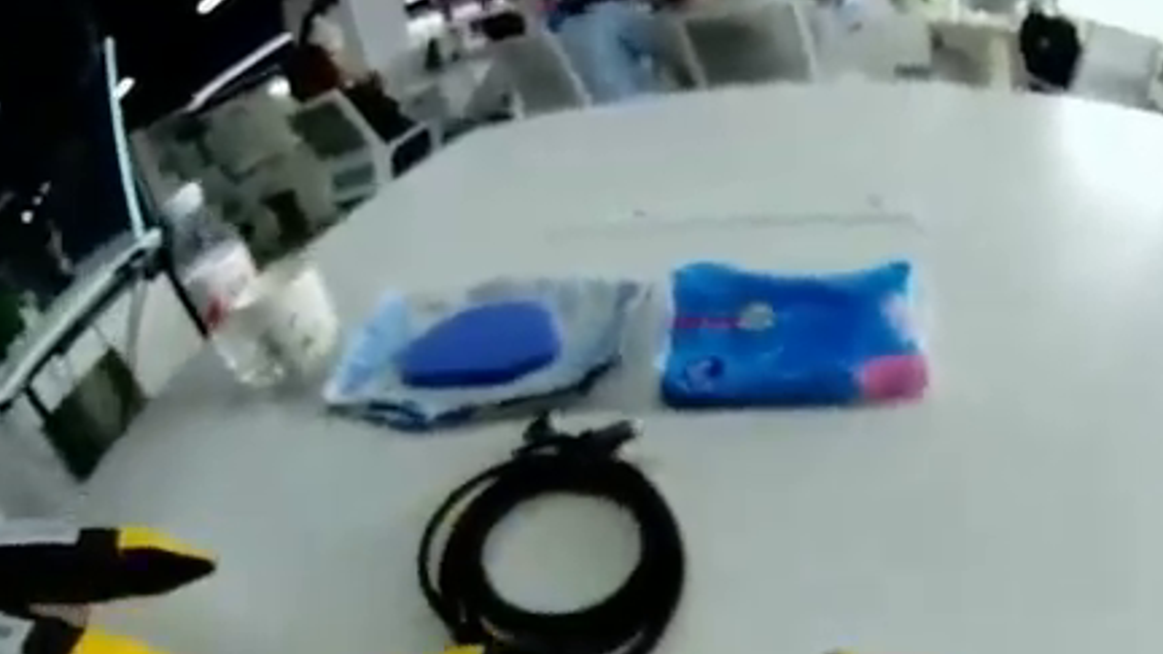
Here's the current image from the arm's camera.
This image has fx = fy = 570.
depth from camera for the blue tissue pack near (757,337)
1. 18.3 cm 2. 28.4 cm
2
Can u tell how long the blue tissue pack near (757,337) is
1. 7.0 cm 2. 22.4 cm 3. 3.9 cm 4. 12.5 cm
4
